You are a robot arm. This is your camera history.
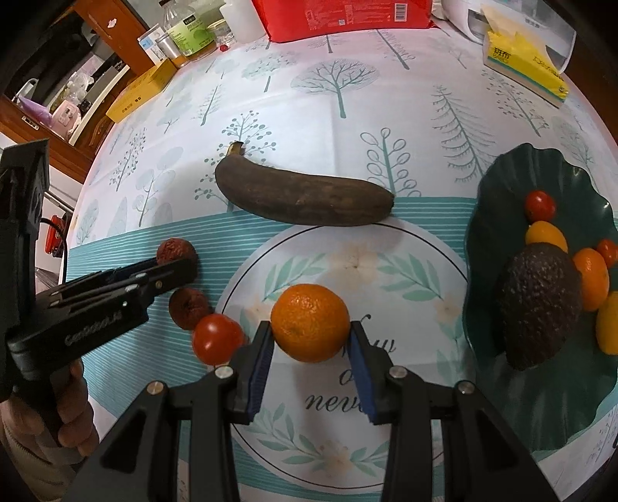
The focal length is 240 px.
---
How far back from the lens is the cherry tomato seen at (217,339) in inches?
5.2 inches.
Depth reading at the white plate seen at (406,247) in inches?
5.6 inches.
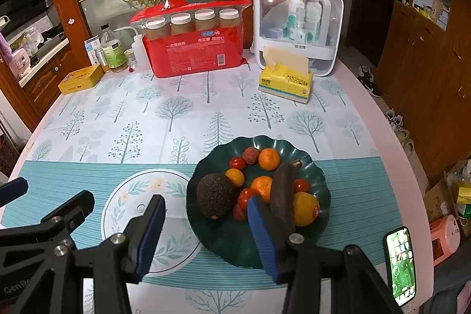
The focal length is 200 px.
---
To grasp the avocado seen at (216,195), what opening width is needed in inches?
2.5 inches.
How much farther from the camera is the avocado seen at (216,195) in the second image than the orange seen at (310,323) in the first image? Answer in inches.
7.0 inches.
